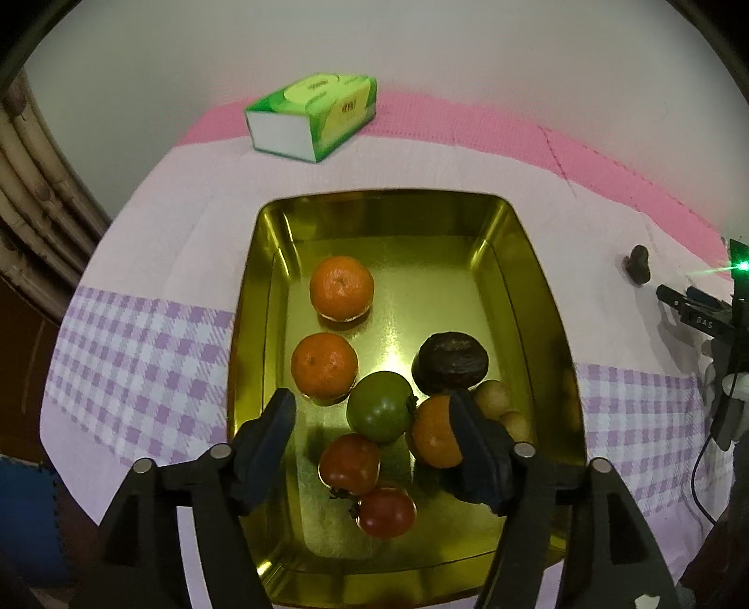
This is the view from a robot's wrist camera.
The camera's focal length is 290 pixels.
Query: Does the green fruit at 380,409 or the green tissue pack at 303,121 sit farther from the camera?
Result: The green tissue pack
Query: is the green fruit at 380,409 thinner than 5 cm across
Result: Yep
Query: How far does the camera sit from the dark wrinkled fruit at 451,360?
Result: Approximately 15.1 cm
